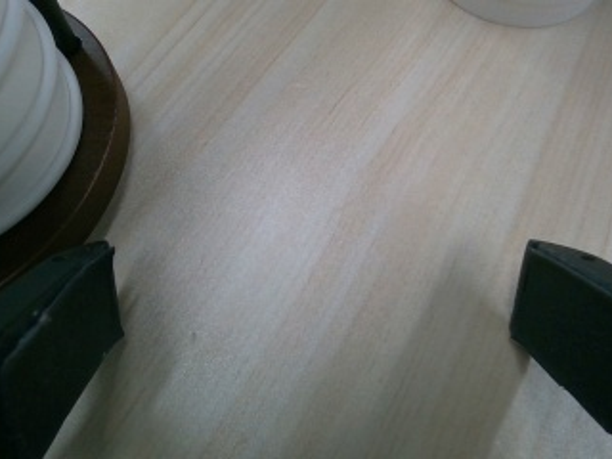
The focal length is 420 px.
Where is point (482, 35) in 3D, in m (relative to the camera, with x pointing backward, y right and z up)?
(-0.144, 0.059, 0.065)

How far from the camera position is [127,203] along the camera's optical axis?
4.31 inches

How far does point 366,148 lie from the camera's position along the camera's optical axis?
122 millimetres

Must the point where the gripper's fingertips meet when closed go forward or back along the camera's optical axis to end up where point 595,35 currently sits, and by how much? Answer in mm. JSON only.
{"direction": "forward", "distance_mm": 33}

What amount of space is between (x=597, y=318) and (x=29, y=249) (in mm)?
112

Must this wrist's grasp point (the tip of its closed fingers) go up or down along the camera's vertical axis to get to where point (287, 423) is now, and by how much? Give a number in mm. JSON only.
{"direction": "down", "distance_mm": 35}

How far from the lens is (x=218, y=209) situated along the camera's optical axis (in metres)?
0.111

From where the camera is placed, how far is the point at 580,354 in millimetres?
74

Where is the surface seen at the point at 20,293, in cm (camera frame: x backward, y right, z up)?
(-6.2, -4.5, -1.0)

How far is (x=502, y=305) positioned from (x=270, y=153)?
2.84 inches

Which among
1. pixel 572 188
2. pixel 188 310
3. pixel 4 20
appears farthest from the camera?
pixel 572 188

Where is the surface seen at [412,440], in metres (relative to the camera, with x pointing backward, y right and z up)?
(-0.091, 0.023, -0.046)

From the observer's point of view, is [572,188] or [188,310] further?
[572,188]

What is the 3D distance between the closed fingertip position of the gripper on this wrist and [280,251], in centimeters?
1.0

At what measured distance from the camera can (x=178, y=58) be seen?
131 millimetres

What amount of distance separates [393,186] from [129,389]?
0.084 meters

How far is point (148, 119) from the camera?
0.396 ft

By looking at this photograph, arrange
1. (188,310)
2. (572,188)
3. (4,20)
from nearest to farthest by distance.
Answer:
(4,20) → (188,310) → (572,188)

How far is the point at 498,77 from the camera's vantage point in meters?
0.137

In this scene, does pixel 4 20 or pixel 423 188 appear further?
pixel 423 188

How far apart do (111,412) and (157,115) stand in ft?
0.269

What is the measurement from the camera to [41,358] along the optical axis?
5.9cm

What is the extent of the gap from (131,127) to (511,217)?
11.0cm

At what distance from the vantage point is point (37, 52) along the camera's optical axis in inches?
3.39

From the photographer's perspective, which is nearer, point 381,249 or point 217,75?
point 381,249

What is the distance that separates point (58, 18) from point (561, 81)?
15.0cm

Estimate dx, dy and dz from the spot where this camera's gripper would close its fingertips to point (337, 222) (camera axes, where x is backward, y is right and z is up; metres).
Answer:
(0.003, 0.008, 0.009)
